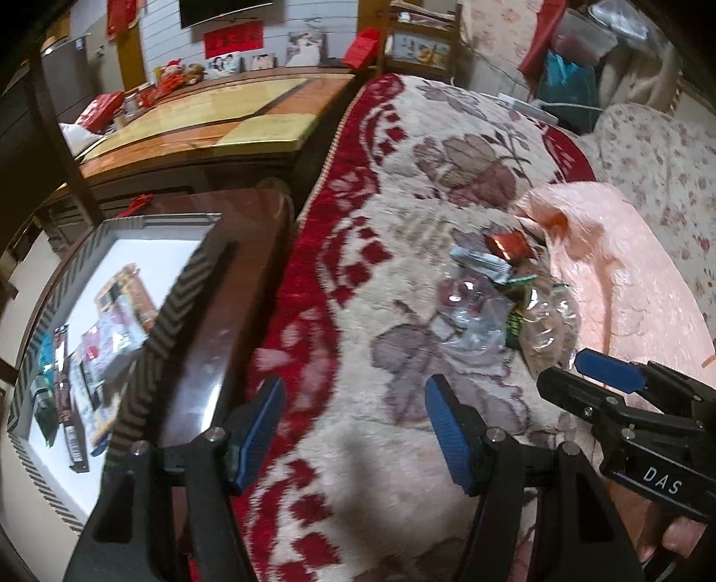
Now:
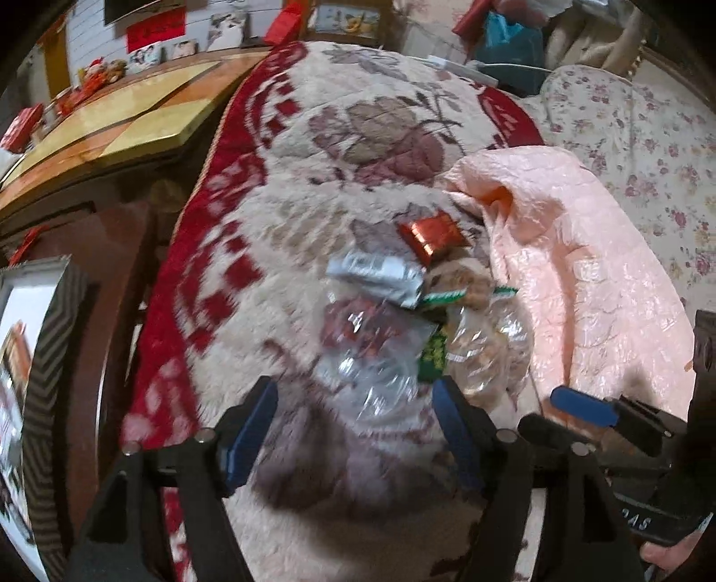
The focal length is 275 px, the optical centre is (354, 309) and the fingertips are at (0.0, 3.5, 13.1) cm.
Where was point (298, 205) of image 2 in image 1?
[411, 212]
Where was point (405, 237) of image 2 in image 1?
[490, 246]
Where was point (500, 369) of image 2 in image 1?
[557, 336]
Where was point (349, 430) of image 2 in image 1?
[454, 368]
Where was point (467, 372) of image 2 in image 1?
[536, 332]
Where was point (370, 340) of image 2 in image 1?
[475, 303]
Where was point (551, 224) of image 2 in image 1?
[596, 243]
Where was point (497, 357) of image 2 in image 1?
[555, 326]
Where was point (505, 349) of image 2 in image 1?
[561, 323]
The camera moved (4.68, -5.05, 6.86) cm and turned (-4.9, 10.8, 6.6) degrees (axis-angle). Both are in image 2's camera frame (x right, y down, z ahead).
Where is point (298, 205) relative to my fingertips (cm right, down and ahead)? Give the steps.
In image 1: (411, 212)
Lens distortion: too large to triangulate
Depth by eye ≈ 24.0 cm
Right of the camera ≈ -5.2 cm
Down from the camera ≈ -9.7 cm
From the fingertips = (right, down, depth) − fingertips = (-5.2, -9.7, 24.0) − (0.0, 3.5, 13.1) = (-5.2, -13.2, 10.9) cm
Is that point where the fingertips would close? no
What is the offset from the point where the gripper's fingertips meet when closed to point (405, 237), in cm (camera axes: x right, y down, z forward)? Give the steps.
In image 1: (490, 246)
Lens distortion: too large to triangulate
Depth by eye ≈ 23.9 cm
Right of the camera ≈ 4.6 cm
Down from the camera ≈ -6.4 cm
From the fingertips = (right, down, depth) − fingertips = (4.6, -6.4, 23.9) − (0.0, 3.5, 13.1) = (4.6, -9.9, 10.8) cm
Is that point where the fingertips would close? no
